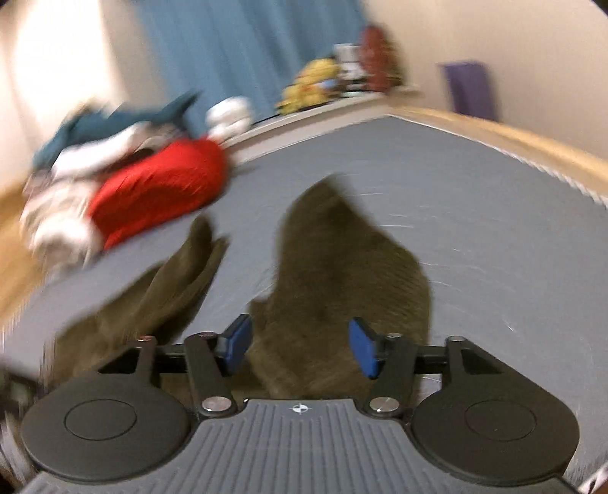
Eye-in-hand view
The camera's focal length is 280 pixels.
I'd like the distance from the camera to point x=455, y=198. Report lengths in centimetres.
Point x=455, y=198 sits about 44.8 cm away.
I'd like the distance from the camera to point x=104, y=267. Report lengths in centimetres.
Point x=104, y=267 sits about 88.8 cm away.
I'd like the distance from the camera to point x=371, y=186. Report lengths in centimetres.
Point x=371, y=186 sits about 61.8 cm away.
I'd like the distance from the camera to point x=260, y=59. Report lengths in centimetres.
Point x=260, y=59 sits about 169.9 cm away.
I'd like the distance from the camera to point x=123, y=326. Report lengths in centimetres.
Point x=123, y=326 sits about 43.1 cm away.
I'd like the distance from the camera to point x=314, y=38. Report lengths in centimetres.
Point x=314, y=38 sits about 164.0 cm away.
